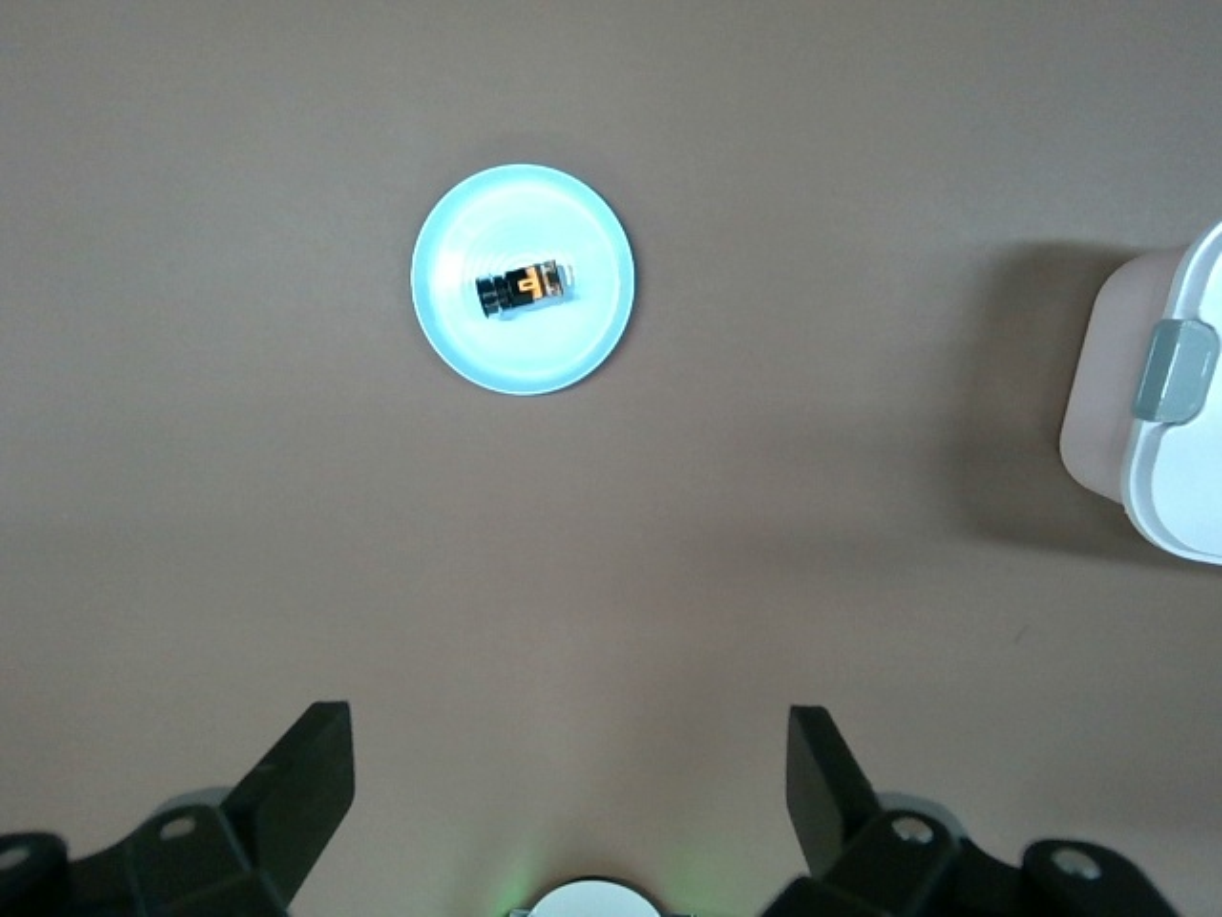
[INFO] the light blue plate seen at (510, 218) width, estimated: 0.18 m
